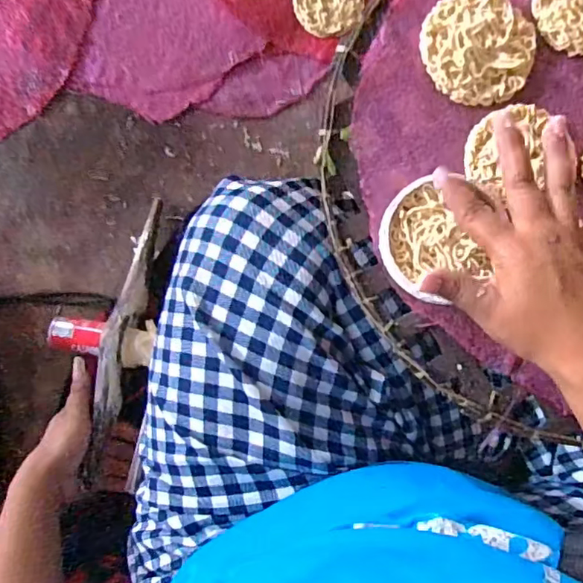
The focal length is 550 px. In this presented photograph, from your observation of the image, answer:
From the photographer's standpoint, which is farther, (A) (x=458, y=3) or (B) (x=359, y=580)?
(A) (x=458, y=3)

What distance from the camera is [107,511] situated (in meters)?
0.511

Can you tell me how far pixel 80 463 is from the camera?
1.599ft

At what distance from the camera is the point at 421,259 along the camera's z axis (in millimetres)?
372

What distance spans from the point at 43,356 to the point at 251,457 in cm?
33.2

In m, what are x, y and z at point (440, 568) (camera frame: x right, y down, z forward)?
(0.082, 0.154, 0.282)

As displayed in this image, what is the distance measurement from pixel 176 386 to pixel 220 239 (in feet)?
0.376

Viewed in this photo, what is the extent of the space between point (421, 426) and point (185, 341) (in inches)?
8.16

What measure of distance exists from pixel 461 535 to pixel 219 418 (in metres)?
0.185

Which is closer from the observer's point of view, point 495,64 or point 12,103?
point 495,64

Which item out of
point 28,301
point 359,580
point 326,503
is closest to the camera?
point 359,580

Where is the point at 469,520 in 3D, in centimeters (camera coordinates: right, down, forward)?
(11.5, 15.0, 33.5)

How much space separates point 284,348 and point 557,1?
0.303 m

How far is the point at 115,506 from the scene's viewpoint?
0.520 metres

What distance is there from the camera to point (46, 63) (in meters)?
0.618

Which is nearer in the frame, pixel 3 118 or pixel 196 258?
pixel 196 258

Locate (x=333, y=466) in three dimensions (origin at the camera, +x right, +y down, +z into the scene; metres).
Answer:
(0.033, 0.137, 0.403)

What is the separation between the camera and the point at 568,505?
437mm

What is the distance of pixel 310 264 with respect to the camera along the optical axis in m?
0.401

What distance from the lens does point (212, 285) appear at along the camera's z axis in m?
0.402

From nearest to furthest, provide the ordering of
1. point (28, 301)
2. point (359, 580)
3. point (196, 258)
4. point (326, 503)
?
point (359, 580) < point (326, 503) < point (196, 258) < point (28, 301)

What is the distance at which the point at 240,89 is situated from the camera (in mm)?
619

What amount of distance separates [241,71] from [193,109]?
6.6 centimetres
